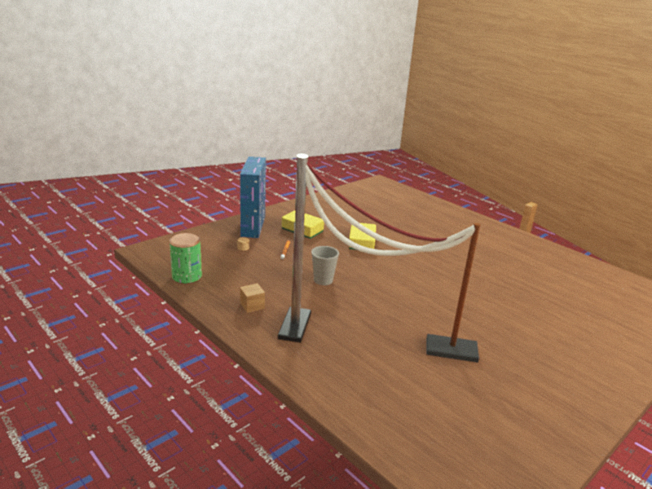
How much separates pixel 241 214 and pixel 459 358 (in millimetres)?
760

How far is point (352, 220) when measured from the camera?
44.19 inches

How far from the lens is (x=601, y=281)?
5.078 ft

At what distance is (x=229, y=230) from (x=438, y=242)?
0.780 meters

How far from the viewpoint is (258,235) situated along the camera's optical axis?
5.421 ft

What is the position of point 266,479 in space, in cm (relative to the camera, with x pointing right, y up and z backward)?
(-18.6, -74.1, -175.3)

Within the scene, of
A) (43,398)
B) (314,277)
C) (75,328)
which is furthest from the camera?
(75,328)

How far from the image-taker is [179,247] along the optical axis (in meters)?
1.351

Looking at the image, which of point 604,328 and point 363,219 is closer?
point 604,328

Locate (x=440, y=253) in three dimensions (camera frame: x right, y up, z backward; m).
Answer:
(0.338, -0.025, -1.643)

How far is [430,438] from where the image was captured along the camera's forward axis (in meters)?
0.991

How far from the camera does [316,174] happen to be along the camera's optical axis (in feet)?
3.585

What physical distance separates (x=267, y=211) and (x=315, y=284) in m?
0.482

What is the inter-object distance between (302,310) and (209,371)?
103.9cm

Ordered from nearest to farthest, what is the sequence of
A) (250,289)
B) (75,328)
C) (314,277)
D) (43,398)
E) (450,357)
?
(450,357)
(250,289)
(314,277)
(43,398)
(75,328)

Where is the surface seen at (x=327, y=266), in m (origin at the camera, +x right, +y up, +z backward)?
(0.003, -0.054, -1.404)

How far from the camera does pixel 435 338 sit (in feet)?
4.048

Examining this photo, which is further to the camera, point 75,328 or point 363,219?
point 75,328

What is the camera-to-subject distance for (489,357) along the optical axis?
1210mm

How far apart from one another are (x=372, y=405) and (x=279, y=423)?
1.003 metres

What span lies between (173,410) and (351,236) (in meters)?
0.952

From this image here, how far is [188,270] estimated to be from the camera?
138.2 cm

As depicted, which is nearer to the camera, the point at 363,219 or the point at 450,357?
the point at 450,357
